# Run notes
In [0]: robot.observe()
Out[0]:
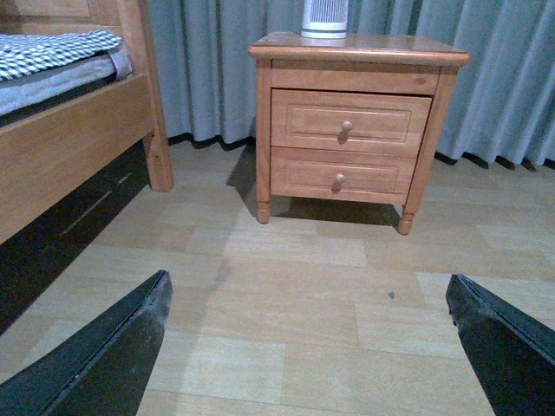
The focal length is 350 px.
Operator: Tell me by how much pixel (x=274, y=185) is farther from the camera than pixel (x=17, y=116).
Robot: 35.3 centimetres
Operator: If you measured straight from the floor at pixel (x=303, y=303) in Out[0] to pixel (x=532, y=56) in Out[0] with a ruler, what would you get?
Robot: 109.0 centimetres
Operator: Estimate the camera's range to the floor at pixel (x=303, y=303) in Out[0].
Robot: 76.2 centimetres
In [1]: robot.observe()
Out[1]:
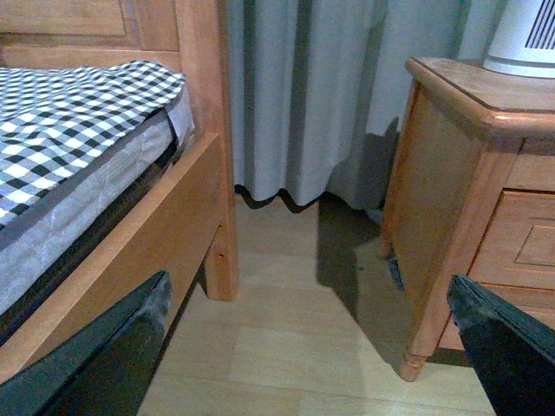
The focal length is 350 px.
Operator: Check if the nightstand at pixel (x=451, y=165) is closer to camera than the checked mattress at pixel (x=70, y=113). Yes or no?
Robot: no
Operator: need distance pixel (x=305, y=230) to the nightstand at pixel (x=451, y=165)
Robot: 59.1 centimetres
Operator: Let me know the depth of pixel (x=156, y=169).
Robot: 41.4 centimetres
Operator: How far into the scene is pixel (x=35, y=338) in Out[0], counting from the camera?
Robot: 65.7 centimetres
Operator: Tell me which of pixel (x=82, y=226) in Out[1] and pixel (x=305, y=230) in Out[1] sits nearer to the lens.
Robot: pixel (x=82, y=226) in Out[1]
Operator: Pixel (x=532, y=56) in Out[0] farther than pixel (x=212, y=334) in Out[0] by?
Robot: 41.8 centimetres
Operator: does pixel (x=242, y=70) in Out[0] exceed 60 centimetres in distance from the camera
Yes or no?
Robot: yes
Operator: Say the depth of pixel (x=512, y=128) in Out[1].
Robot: 35.7 centimetres
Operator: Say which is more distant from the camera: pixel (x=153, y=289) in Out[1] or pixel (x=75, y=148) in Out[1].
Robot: pixel (x=75, y=148) in Out[1]
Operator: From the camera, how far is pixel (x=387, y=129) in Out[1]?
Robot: 89.9 centimetres
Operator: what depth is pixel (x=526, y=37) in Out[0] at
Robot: 109.6 centimetres
